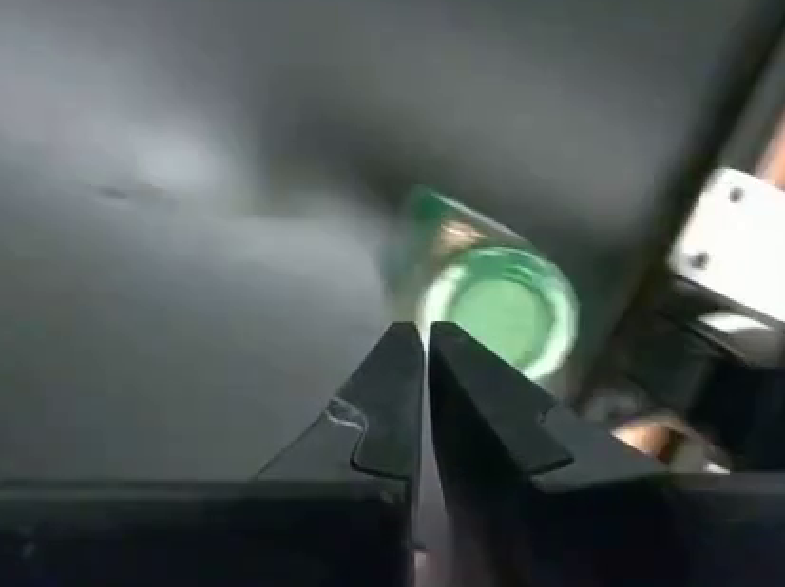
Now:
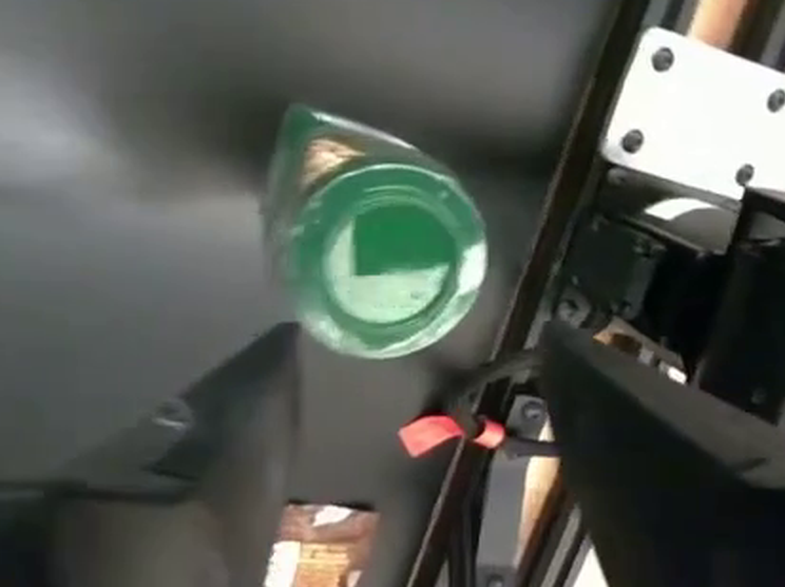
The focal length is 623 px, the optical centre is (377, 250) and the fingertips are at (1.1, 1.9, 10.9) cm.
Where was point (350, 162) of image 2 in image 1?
[477, 242]
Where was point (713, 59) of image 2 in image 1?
[782, 202]
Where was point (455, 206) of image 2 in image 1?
[558, 290]
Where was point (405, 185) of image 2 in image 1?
[520, 267]
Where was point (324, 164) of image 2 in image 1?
[455, 240]
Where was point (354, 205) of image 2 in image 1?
[481, 275]
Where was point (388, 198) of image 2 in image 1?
[507, 275]
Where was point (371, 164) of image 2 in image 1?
[493, 246]
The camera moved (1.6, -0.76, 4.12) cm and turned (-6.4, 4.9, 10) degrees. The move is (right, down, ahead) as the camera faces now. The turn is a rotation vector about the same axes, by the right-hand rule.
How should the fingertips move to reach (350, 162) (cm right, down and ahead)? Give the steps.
Same point in image 1: (477, 242)
Lens distortion: small
Without the rotation = (477, 242) rotated by (6.4, -4.9, -10) degrees = (415, 160)
Shift in x = 415 − 350 = 65 px
Pixels from centre = 415 − 377 = 38 px
Depth = (focal length × move right − pixels from centre × move ahead) ÷ shift = (623 × 1.6 − 38 × 4.12) ÷ 65 = (996.8 − 156.56) ÷ 65 = 840.24 ÷ 65 = 12.9 cm
Right of the camera = (x − centre x) × depth ÷ focal length = (350 − 377) × 12.9 ÷ 623 = -0.6 cm
Down from the camera = (y − centre y) × depth ÷ focal length = (162 − 250) × 12.9 ÷ 623 = -1.8 cm
Offset = (right, down, depth) − fingertips = (-0.6, -1.8, 12.9) − (1.1, 1.9, 10.9) = (-1.7, -3.7, 2.0) cm
Between the fingers? no
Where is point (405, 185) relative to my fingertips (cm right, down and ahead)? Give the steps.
Same point in image 1: (520, 267)
Lens distortion: small
Without the rotation = (520, 267) rotated by (6.4, -4.9, -10) degrees = (460, 178)
Shift in x = 460 − 405 = 55 px
Pixels from centre = 460 − 377 = 83 px
Depth = (focal length × move right − pixels from centre × move ahead) ÷ shift = (623 × 1.6 − 83 × 4.12) ÷ 55 = (996.8 − 341.96) ÷ 55 = 654.84 ÷ 55 = 11.9 cm
Right of the camera = (x − centre x) × depth ÷ focal length = (405 − 377) × 11.9 ÷ 623 = 0.5 cm
Down from the camera = (y − centre y) × depth ÷ focal length = (185 − 250) × 11.9 ÷ 623 = -1.2 cm
Offset = (right, down, depth) − fingertips = (0.5, -1.2, 11.9) − (1.1, 1.9, 10.9) = (-0.6, -3.1, 1.0) cm
Between the fingers? no
